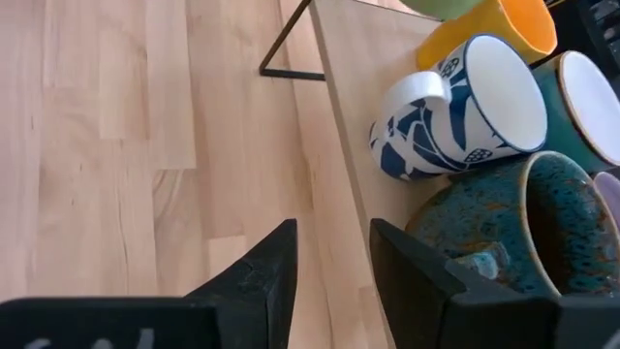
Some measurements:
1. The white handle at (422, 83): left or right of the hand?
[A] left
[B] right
B
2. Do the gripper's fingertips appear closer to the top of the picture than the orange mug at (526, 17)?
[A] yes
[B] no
B
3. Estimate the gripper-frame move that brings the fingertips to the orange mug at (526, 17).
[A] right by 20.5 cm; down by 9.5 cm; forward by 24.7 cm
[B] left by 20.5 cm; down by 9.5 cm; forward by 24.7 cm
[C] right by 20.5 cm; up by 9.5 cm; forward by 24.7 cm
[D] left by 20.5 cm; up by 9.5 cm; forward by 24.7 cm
C
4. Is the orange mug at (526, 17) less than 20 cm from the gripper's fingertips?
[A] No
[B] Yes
A
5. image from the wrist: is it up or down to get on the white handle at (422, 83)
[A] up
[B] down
A
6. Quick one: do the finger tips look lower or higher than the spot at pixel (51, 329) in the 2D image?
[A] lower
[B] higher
B
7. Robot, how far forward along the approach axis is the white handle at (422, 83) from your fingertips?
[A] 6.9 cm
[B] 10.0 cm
B
